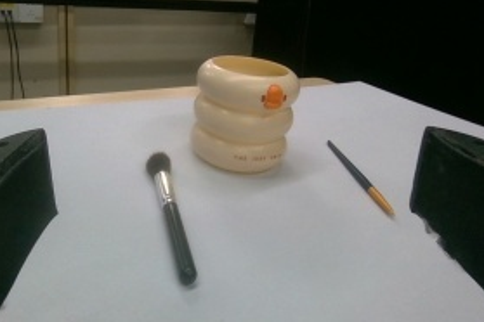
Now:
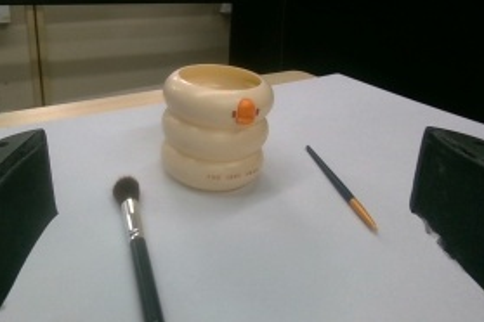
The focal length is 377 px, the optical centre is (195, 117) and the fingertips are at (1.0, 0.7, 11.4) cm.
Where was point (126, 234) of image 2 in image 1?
[159, 201]
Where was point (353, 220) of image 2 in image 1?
[371, 206]
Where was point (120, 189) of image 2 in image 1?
[153, 162]
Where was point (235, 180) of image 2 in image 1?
[260, 162]
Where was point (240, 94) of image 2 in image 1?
[269, 81]
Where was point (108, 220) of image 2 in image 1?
[141, 190]
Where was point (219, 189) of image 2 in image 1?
[245, 171]
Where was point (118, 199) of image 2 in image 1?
[151, 172]
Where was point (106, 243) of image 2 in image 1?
[140, 207]
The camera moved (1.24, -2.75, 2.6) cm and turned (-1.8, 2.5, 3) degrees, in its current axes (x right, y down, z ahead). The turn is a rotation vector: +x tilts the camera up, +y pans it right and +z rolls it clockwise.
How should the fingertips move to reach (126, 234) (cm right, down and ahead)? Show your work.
Same point in image 1: (159, 201)
Lens distortion: small
Without the rotation = (159, 201) rotated by (1.8, -2.5, -3) degrees = (147, 191)
Shift in y = 191 - 234 = -43 px
Pixels from centre = 191 - 117 = 74 px
Depth = (focal length · move down - pixels from centre · move ahead) / shift = (377 · (-2.75) - 74 · 2.6) / (-43) = (-1036.75 - 192.4) / (-43) = -1229.15 / (-43) = 28.6 cm
Right of the camera = (x - centre x) · depth / focal length = (126 - 195) · 28.6 / 377 = -5.2 cm
Down from the camera = (y - centre y) · depth / focal length = (234 - 117) · 28.6 / 377 = 8.9 cm
Offset = (right, down, depth) - fingertips = (-5.2, 8.9, 28.6) - (1.0, 0.7, 11.4) = (-6.2, 8.2, 17.2) cm
Between the fingers? no
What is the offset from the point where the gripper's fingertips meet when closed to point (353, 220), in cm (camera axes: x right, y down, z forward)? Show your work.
Same point in image 1: (371, 206)
Lens distortion: small
Without the rotation = (371, 206) rotated by (1.8, -2.5, -3) degrees = (354, 183)
Shift in y = 183 - 220 = -37 px
Pixels from centre = 183 - 117 = 66 px
Depth = (focal length · move down - pixels from centre · move ahead) / shift = (377 · (-2.75) - 66 · 2.6) / (-37) = (-1036.75 - 171.6) / (-37) = -1208.35 / (-37) = 32.7 cm
Right of the camera = (x - centre x) · depth / focal length = (353 - 195) · 32.7 / 377 = 13.7 cm
Down from the camera = (y - centre y) · depth / focal length = (220 - 117) · 32.7 / 377 = 8.9 cm
Offset = (right, down, depth) - fingertips = (13.7, 8.9, 32.7) - (1.0, 0.7, 11.4) = (12.7, 8.2, 21.3) cm
Between the fingers? no
